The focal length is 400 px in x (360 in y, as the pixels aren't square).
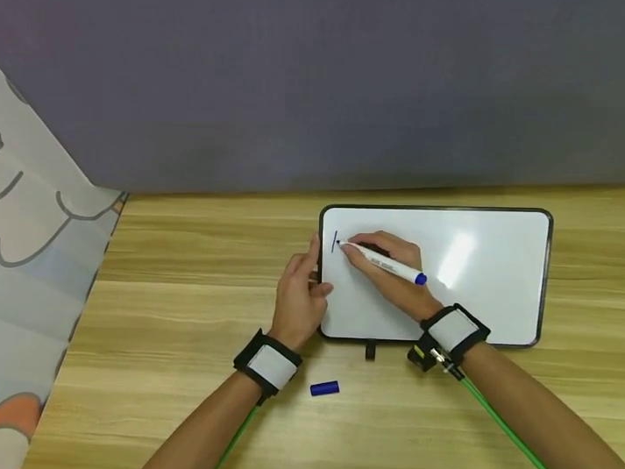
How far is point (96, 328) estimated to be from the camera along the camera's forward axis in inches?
23.32

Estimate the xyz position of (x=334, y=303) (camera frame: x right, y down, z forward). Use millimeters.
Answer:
(29, 104, 551)

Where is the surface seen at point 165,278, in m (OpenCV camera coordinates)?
(-0.235, 0.078, 0.633)

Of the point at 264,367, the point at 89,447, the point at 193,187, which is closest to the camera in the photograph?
the point at 264,367

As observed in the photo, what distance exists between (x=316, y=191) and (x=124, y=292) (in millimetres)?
361

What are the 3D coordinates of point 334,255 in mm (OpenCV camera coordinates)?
(30, 31, 544)

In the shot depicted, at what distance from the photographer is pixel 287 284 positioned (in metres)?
0.489

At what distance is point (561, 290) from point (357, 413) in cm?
36.4

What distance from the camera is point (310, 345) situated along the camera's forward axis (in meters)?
0.560

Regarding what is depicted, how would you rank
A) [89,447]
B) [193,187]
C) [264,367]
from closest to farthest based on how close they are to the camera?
[264,367] < [89,447] < [193,187]

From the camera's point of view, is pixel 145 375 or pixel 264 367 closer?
pixel 264 367

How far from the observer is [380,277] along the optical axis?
18.89 inches

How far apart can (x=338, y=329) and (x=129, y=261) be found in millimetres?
367

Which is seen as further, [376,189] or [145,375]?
[376,189]

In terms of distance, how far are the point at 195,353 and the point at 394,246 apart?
329mm

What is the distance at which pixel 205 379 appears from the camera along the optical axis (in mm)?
557

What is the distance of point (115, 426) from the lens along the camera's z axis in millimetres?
532

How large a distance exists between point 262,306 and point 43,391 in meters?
0.319

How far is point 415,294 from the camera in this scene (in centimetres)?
47.4

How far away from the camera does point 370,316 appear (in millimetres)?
550

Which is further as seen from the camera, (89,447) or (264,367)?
(89,447)

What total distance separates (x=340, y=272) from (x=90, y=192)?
0.415 meters

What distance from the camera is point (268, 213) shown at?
67.9 cm
